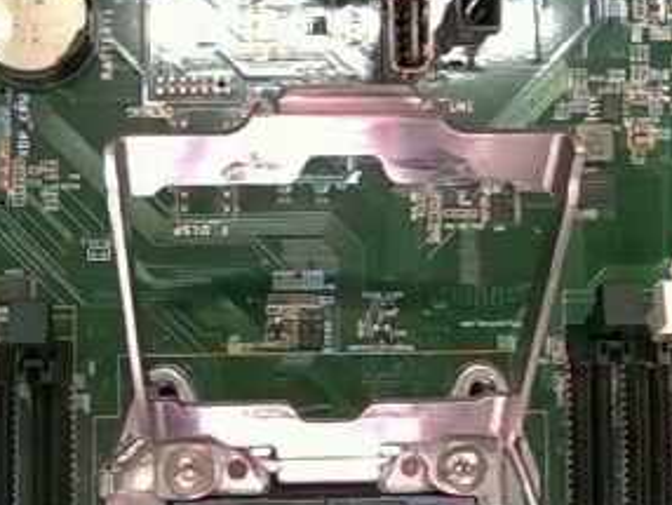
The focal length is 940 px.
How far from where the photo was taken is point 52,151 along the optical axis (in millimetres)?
164

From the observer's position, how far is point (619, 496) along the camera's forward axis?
16.5 cm

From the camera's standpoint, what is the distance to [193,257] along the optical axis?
0.164m

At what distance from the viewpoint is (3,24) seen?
6.27 inches

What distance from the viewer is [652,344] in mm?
159

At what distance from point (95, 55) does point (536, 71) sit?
80mm

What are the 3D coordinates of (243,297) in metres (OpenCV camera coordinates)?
(-0.017, 0.008, 0.165)

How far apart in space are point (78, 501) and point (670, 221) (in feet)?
0.382

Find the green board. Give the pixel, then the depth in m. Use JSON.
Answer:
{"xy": [5, 172], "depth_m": 0.163}

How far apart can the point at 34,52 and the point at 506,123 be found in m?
0.084

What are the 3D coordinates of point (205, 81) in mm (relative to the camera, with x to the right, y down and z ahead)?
(-23, -31, 167)

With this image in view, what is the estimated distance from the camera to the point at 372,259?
16.7 centimetres

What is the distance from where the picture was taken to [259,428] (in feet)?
0.513

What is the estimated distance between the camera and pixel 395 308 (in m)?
0.167
